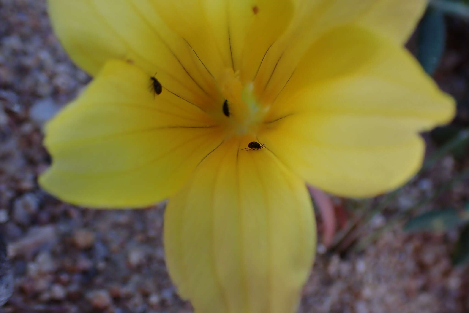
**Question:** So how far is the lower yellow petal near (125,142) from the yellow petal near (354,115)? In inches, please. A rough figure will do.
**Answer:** The lower yellow petal near (125,142) and the yellow petal near (354,115) are 1 in apart.

